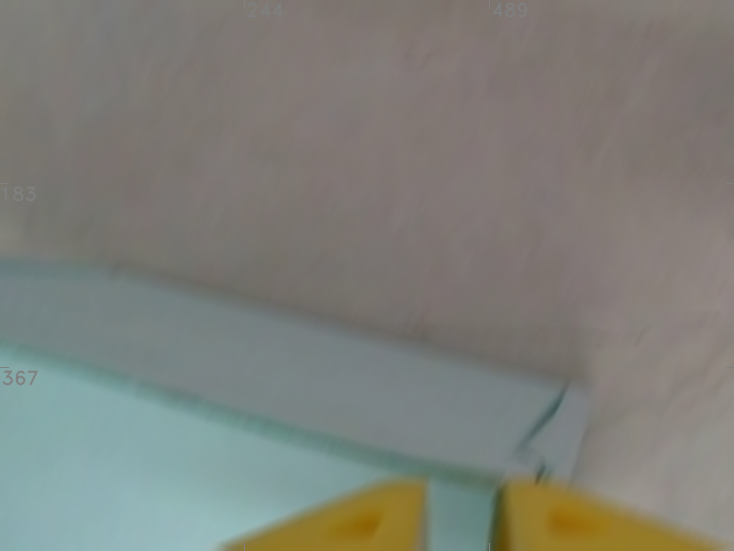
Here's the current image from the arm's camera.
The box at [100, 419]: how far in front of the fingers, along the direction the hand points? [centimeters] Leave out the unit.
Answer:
4.0
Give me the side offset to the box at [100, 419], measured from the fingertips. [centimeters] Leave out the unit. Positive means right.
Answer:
-6.0
